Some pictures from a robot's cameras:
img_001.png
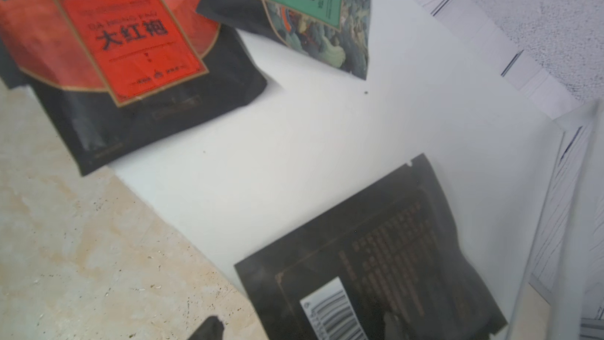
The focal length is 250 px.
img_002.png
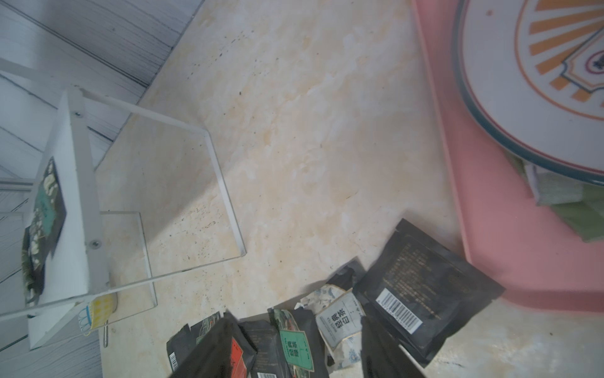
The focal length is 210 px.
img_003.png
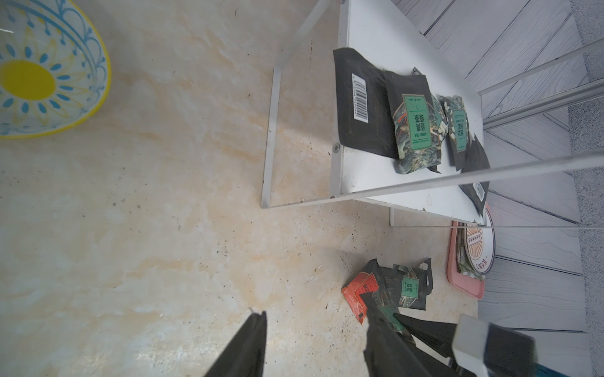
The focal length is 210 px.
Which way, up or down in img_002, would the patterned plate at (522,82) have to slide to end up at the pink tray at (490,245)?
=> Down.
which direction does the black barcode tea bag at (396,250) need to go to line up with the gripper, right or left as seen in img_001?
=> Left.
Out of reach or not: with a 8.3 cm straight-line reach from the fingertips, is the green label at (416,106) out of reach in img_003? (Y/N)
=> Y.
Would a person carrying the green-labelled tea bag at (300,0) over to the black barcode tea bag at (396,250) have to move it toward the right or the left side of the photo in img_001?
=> Right.
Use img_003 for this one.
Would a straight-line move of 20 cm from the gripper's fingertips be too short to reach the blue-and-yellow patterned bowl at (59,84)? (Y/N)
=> Y.
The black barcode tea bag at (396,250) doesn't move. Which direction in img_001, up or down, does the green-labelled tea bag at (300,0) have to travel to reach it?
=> Down.
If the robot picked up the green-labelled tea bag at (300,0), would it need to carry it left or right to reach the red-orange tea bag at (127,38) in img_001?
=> Left.
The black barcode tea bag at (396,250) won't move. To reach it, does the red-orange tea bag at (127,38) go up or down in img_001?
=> Down.
